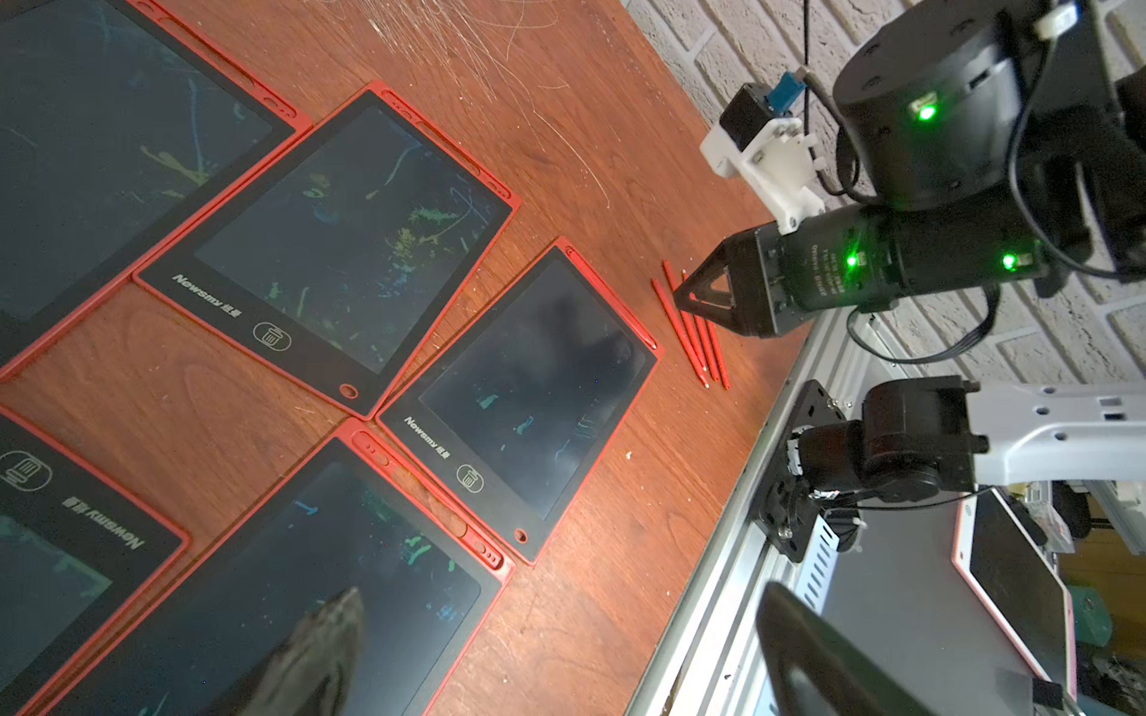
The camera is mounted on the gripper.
Question: Tell me how long the writing tablet located at (324, 269) is, end to end. Report lengths in cm. Tell me briefly.
Answer: Somewhere around 21.8 centimetres.

